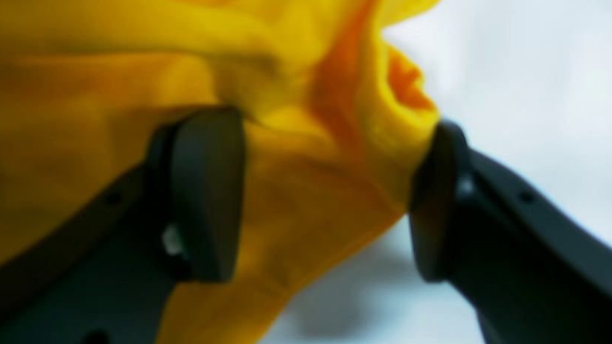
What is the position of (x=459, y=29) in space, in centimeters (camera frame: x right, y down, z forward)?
(5.3, -5.0, 13.9)

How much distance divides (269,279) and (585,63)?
0.13m

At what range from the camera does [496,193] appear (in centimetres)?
7.4

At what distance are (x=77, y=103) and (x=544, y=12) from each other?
151 mm

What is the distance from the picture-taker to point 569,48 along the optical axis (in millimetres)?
139

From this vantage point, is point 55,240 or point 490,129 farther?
point 490,129

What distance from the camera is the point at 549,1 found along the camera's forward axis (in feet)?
0.45

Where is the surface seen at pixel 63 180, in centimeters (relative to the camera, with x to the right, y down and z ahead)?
(-6.6, 0.2, 11.3)

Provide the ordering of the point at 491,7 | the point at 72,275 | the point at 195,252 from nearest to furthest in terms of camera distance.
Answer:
1. the point at 72,275
2. the point at 195,252
3. the point at 491,7

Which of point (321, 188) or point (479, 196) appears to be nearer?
point (479, 196)

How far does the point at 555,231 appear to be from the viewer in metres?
0.07

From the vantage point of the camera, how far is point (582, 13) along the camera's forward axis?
0.448 ft

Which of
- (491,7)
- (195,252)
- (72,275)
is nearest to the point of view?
(72,275)

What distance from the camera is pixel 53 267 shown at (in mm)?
63

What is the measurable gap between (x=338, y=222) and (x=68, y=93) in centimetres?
7.9

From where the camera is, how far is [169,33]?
10.3 centimetres

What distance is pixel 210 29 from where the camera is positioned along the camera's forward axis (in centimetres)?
10.3

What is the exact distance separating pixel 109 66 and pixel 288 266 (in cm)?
7.2

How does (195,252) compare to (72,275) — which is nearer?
(72,275)

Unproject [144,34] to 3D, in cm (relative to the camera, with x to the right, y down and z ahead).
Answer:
(-4.1, -3.5, 10.3)

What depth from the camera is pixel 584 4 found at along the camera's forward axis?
13.6 cm

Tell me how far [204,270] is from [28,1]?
0.08 meters
